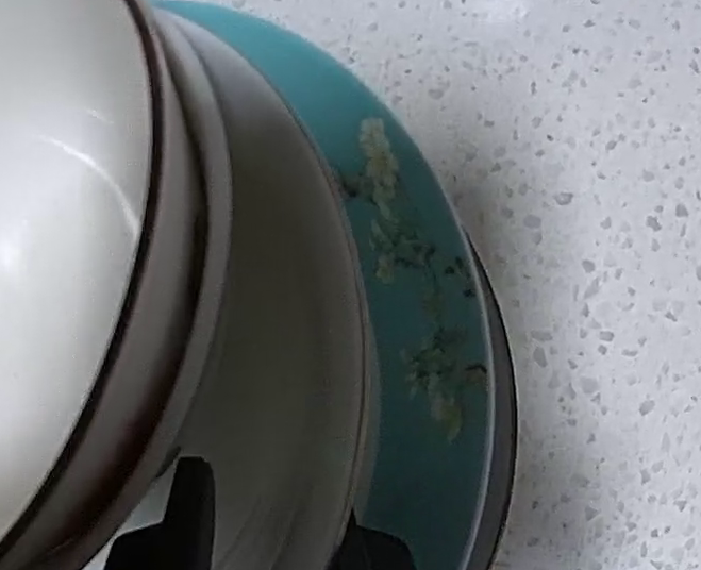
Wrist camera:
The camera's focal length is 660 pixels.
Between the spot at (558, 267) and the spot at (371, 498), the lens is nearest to the spot at (371, 498).
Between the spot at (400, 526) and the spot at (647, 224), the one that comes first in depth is the spot at (400, 526).
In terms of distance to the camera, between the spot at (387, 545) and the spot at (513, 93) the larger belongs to the spot at (513, 93).
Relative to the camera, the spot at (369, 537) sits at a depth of 95 mm.
